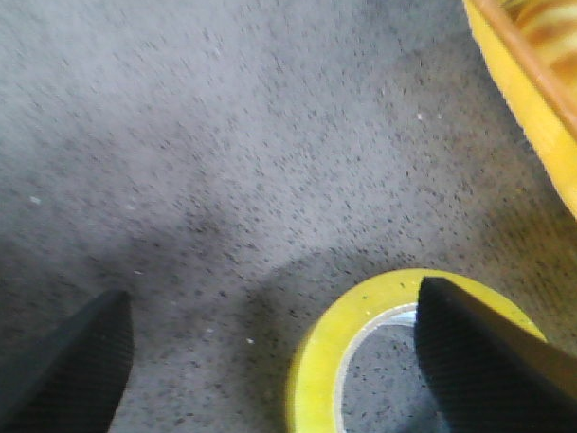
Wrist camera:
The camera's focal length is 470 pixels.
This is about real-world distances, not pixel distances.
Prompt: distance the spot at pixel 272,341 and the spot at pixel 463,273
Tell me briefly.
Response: ~10.5 cm

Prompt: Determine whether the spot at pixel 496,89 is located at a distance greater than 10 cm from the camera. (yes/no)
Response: Yes

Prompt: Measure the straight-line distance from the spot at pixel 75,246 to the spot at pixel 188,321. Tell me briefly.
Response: ~6.9 cm

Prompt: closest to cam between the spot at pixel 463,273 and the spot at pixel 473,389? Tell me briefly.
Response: Closer: the spot at pixel 473,389

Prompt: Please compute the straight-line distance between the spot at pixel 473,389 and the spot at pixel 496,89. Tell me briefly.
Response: The distance is about 24.1 cm.

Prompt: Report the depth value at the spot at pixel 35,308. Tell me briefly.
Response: Its depth is about 22.6 cm.

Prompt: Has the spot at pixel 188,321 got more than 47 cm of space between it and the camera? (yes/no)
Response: No

